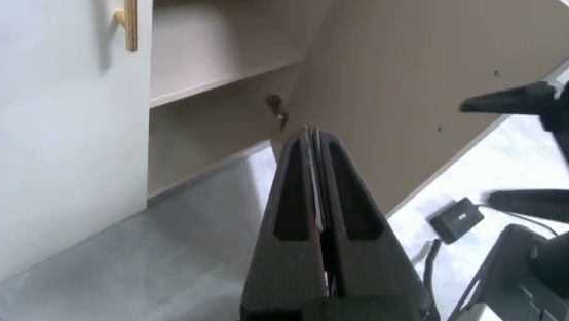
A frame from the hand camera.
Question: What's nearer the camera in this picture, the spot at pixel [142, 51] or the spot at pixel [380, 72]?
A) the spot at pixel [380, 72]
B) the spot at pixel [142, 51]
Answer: B) the spot at pixel [142, 51]

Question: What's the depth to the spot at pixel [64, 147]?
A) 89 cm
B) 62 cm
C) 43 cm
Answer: C) 43 cm

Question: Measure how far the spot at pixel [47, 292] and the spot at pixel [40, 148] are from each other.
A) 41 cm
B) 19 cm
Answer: A) 41 cm

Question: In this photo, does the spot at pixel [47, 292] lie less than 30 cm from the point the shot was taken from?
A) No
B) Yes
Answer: A) No

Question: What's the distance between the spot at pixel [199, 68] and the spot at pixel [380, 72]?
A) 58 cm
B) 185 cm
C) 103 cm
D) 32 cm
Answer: D) 32 cm

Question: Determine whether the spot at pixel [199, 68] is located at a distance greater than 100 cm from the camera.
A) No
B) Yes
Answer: A) No

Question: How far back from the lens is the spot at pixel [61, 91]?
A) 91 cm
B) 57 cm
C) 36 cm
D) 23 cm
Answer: C) 36 cm

